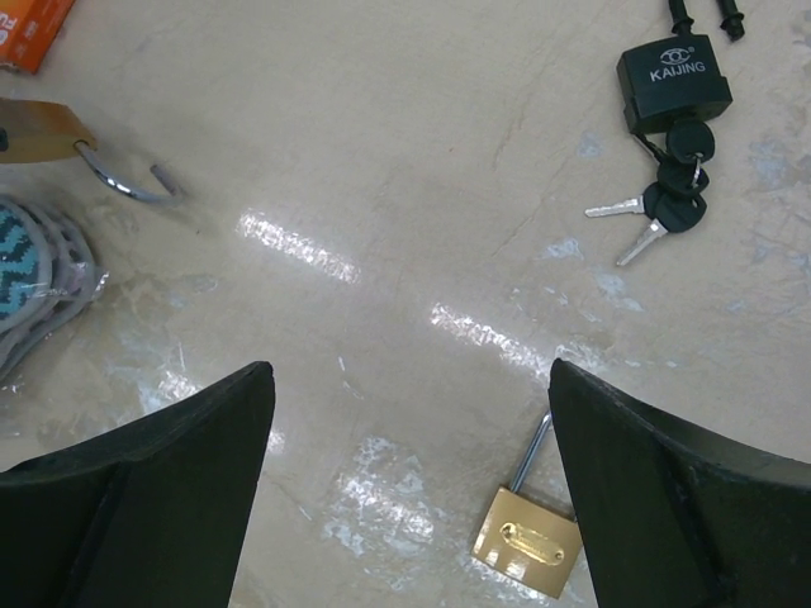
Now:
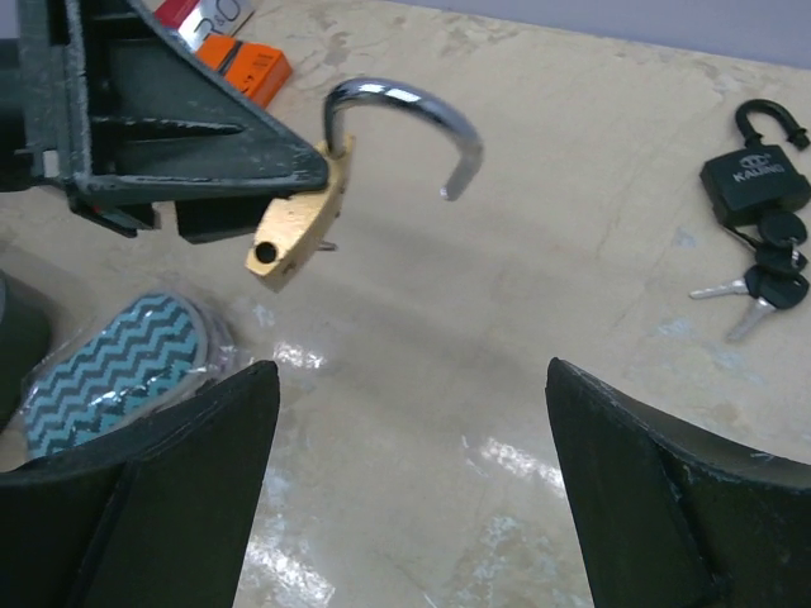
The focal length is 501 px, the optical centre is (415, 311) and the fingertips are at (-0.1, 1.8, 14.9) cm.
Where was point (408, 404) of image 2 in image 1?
[285, 324]
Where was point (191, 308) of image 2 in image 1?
[28, 218]
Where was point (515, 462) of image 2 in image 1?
[390, 385]
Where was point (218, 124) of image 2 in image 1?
out of view
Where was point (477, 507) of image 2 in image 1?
[351, 428]
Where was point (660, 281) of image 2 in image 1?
[557, 195]
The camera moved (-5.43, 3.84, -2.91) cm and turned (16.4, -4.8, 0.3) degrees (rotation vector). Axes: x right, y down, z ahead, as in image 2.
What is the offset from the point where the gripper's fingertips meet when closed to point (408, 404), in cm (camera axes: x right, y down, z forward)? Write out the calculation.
In image 1: (285, 324)
Lens distortion: small
Without the rotation = (285, 324) rotated by (-16.4, 4.8, -0.3) degrees = (324, 472)
Disparity in x = 324 - 408 = -84 px
Pixels from centre = 324 - 415 = -91 px
Depth = (focal length × move right - pixels from centre × move ahead) / disparity = (501 × (-5.43) - (-91) × (-2.91)) / (-84) = (-2720.43 - 264.81) / (-84) = -2985.24 / (-84) = 35.5 cm
Right of the camera = (x - centre x) × depth / focal length = (408 - 415) × 35.5 / 501 = -0.5 cm
Down from the camera = (y - centre y) × depth / focal length = (404 - 311) × 35.5 / 501 = 6.6 cm
Offset = (right, down, depth) - fingertips = (-0.5, 6.6, 35.5) - (-0.1, 1.8, 14.9) = (-0.4, 4.8, 20.6) cm
Would the fingertips close on that exact spot? no
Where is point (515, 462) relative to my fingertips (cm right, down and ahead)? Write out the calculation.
In image 1: (390, 385)
Lens distortion: small
Without the rotation = (390, 385) rotated by (-16.4, 4.8, -0.3) degrees = (433, 543)
Disparity in x = 433 - 515 = -82 px
Pixels from centre = 433 - 415 = 18 px
Depth = (focal length × move right - pixels from centre × move ahead) / disparity = (501 × (-5.43) - 18 × (-2.91)) / (-82) = (-2720.43 - (-52.38)) / (-82) = -2668.05 / (-82) = 32.5 cm
Right of the camera = (x - centre x) × depth / focal length = (515 - 415) × 32.5 / 501 = 6.5 cm
Down from the camera = (y - centre y) × depth / focal length = (462 - 311) × 32.5 / 501 = 9.8 cm
Offset = (right, down, depth) - fingertips = (6.5, 9.8, 32.5) - (-0.1, 1.8, 14.9) = (6.6, 8.0, 17.6) cm
Would the fingertips close on that exact spot? no
